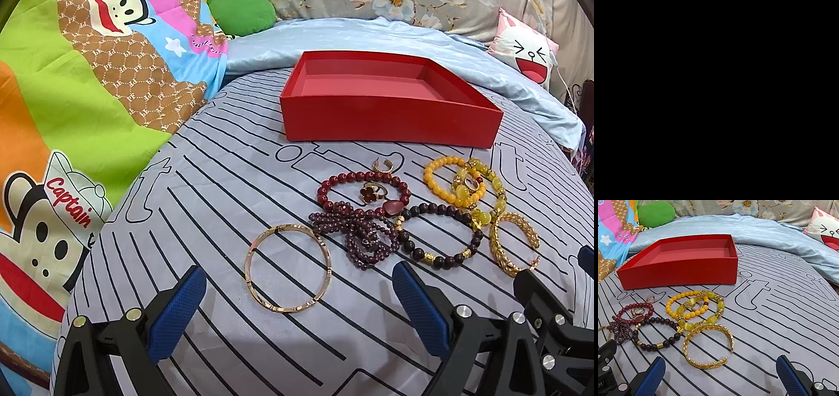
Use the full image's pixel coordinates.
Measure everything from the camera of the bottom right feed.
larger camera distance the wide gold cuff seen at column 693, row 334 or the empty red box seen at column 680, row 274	the empty red box
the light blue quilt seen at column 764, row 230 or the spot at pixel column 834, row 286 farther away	the light blue quilt seen at column 764, row 230
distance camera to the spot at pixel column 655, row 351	139 millimeters
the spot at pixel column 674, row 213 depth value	993 millimeters
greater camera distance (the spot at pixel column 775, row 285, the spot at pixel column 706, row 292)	the spot at pixel column 775, row 285
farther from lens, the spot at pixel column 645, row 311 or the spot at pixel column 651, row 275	the spot at pixel column 651, row 275
